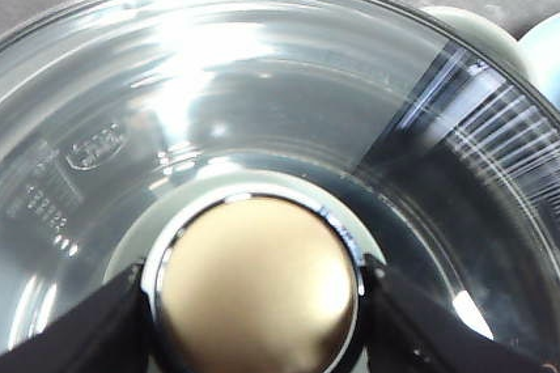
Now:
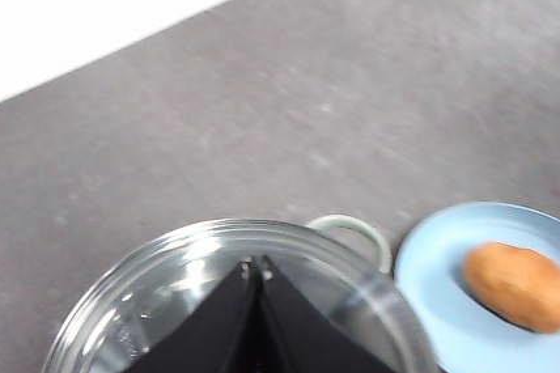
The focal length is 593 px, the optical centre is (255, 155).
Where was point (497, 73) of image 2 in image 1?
out of view
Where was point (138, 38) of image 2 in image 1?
out of view
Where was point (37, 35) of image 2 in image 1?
out of view
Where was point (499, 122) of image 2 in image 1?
out of view
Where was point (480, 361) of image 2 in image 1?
out of view
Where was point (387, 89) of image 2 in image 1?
out of view
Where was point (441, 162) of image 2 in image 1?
out of view
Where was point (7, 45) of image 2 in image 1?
out of view
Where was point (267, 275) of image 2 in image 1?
on the gripper
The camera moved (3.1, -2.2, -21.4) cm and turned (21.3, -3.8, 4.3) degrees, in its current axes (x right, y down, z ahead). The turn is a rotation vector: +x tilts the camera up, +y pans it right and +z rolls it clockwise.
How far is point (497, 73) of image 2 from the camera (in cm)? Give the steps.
Same point in image 1: out of view, so can't triangulate
Depth ≈ 74.4 cm
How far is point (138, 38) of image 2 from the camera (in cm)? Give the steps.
Same point in image 1: out of view, so can't triangulate
Depth ≈ 85.0 cm
